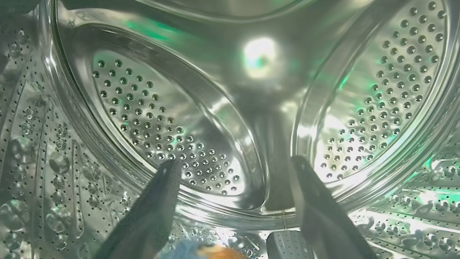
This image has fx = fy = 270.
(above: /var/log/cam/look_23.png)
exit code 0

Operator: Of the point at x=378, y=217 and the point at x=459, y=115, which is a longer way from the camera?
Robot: The point at x=378, y=217.
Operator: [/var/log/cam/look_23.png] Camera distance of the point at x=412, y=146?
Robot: 338 millimetres.
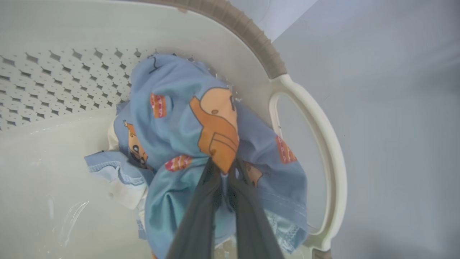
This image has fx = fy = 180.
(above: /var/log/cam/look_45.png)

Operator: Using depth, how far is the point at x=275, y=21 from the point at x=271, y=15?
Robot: 14 millimetres.
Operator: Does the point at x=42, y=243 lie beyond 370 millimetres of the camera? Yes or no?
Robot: No.
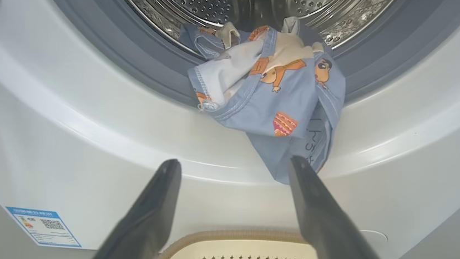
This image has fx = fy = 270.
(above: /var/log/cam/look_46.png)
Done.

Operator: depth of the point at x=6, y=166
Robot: 262 millimetres.
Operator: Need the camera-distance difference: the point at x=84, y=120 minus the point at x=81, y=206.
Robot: -64 millimetres.
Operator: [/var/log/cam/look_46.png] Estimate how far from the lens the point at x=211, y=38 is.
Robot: 271 millimetres.
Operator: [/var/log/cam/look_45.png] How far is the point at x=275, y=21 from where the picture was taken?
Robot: 339 millimetres.
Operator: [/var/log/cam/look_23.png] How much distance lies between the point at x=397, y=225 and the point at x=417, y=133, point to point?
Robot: 118 millimetres.
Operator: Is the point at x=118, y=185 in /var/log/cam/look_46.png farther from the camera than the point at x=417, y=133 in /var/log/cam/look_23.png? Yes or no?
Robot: No.
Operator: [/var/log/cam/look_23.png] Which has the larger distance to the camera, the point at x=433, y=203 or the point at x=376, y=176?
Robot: The point at x=376, y=176.
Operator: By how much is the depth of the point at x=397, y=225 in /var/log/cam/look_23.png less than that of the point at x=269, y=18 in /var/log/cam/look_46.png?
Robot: 213 millimetres.
